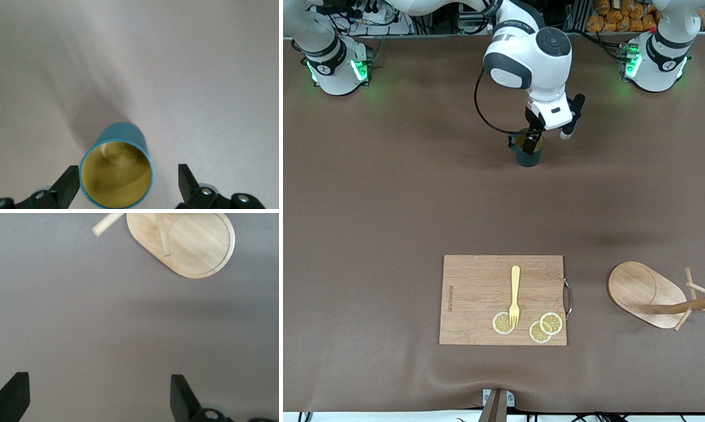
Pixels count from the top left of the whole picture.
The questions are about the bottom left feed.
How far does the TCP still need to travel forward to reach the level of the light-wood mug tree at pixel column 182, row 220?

30.2 cm

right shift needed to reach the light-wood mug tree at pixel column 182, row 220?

Yes

